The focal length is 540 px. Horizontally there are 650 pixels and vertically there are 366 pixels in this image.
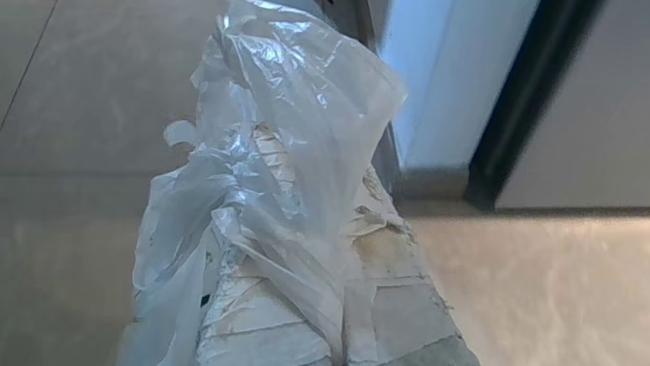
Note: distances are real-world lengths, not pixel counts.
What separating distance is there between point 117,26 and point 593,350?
1.036m

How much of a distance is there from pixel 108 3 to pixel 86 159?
0.460 m

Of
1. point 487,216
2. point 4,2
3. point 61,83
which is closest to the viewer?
point 487,216

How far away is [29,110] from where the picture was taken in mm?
954

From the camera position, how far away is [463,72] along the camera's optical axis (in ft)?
2.306

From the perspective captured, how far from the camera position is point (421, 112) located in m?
0.756

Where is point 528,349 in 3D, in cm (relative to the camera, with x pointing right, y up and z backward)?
(26.6, -22.0, -76.5)

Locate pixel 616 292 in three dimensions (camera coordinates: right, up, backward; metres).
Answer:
(0.408, -0.154, -0.827)

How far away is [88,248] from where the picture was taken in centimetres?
79.7

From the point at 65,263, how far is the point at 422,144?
1.833 feet

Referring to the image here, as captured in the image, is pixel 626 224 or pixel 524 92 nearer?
pixel 524 92

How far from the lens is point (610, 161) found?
31.35 inches

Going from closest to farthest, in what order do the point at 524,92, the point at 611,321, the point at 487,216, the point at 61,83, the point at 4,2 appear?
the point at 524,92 → the point at 611,321 → the point at 487,216 → the point at 61,83 → the point at 4,2

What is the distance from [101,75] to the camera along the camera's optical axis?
1023 millimetres

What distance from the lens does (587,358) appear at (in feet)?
2.516

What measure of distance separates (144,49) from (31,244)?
47.4cm

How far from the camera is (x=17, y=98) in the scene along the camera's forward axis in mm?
969

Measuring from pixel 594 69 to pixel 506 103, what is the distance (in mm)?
128

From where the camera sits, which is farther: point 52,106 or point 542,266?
point 52,106

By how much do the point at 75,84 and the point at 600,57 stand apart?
87.8 centimetres

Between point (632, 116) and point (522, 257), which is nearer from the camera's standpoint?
point (632, 116)

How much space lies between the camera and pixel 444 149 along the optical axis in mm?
821

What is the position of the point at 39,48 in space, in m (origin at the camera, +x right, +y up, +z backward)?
(-0.598, 0.282, -1.059)
